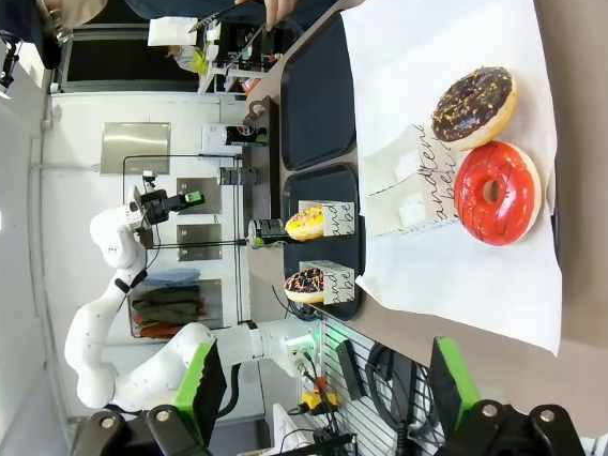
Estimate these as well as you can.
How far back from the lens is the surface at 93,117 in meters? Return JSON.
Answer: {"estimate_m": 3.70}
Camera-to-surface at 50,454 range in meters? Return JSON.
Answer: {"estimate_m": 2.98}
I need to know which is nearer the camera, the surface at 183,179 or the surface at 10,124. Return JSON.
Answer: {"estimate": "surface at 10,124"}
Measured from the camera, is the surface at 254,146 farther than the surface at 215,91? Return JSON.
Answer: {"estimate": false}
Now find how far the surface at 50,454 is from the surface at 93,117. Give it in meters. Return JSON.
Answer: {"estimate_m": 3.69}
